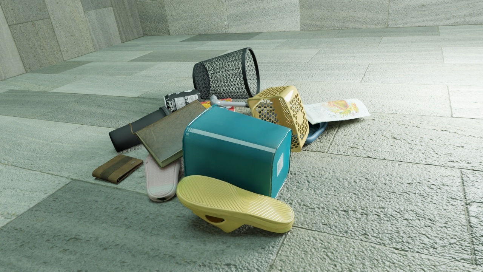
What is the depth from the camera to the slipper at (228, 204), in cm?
75.4
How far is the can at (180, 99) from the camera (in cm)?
144.1
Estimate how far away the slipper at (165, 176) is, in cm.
95.6
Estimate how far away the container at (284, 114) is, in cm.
98.4
